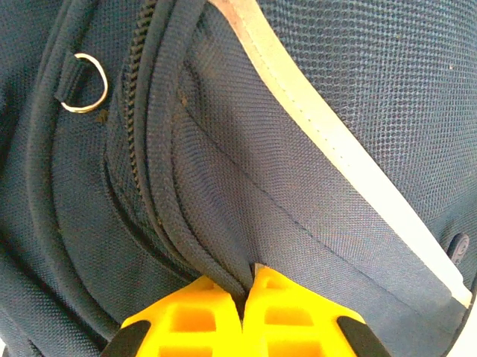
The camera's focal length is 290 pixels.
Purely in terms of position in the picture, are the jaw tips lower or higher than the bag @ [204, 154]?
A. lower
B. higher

A.

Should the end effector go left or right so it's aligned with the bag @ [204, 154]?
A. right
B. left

B.

